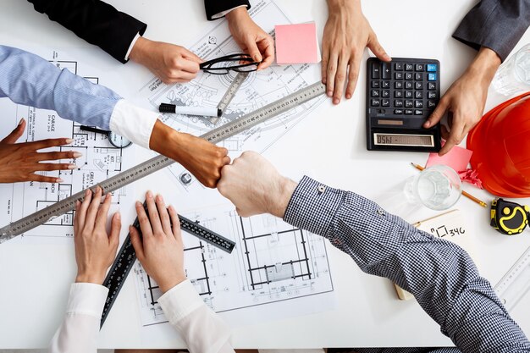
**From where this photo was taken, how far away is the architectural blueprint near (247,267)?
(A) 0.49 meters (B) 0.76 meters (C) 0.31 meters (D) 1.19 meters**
D

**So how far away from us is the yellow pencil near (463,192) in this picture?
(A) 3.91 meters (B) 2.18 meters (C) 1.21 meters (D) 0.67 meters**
C

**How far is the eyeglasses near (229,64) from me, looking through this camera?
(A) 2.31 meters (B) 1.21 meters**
B

